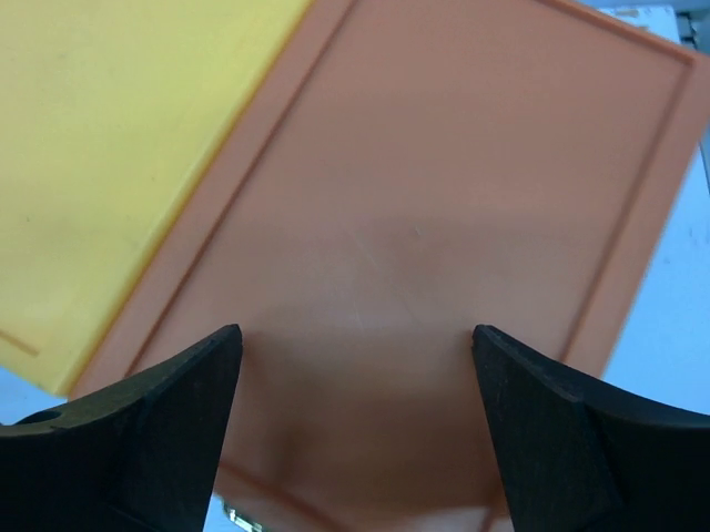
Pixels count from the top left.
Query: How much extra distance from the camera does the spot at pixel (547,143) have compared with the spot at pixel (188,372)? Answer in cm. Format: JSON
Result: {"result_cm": 7}
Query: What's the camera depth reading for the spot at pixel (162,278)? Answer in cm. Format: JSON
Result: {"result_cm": 16}
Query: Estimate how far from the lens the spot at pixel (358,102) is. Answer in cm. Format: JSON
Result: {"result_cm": 18}
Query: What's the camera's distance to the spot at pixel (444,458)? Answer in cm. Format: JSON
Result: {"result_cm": 15}
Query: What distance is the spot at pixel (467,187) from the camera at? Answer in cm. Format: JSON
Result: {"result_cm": 17}
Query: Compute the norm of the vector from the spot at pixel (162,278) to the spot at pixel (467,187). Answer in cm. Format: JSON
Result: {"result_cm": 12}
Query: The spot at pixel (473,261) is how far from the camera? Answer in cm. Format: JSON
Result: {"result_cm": 16}
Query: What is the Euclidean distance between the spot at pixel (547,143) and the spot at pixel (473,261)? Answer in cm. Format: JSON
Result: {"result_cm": 6}
